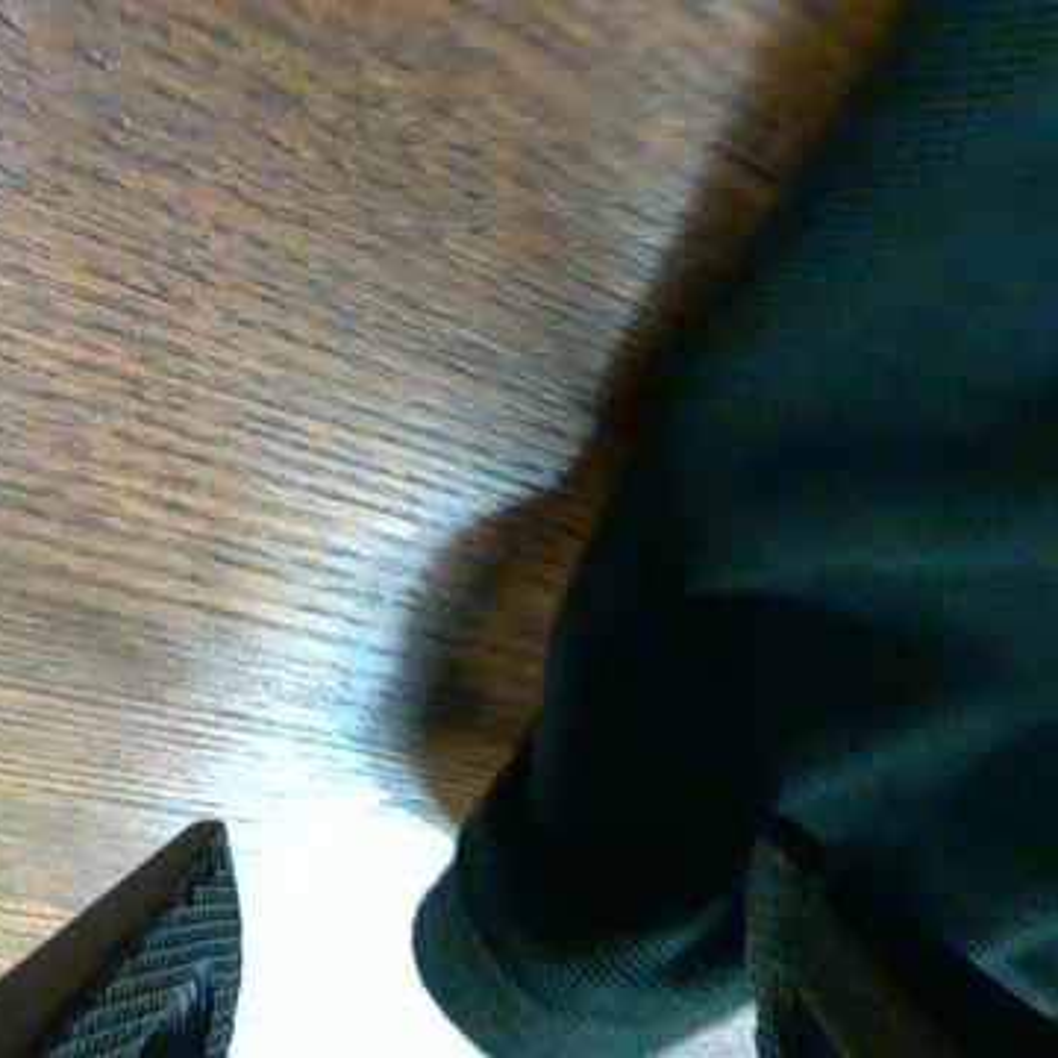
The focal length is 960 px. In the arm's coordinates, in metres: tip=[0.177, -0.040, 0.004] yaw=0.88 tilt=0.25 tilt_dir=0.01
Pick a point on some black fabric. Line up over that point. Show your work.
Black fabric: pixel (997, 627)
Going straight down, the gripper lands at: (466, 719)
Gap right in the picture ≈ 0.059 m
Gap up in the picture ≈ 0.013 m
Picture right, in the arm's axes = (cos(yaw), sin(yaw)) = (cos(0.88), sin(0.88)) = (0.637, 0.771)
Picture up, in the arm's axes = (-sin(yaw), cos(yaw)) = (-0.771, 0.637)
Move = gap right * picture right + gap up * picture up = 0.059 * (0.637, 0.771) + 0.013 * (-0.771, 0.637) = (0.028, 0.054) m
Goal = tip + move = (0.177, -0.040) + (0.028, 0.054) = (0.205, 0.014) m
Distance to move = sqrt(0.028^2 + 0.054^2) = 0.061 m
Lined up before moving (within 0.02 m)? 0.061 >= 0.02, so no
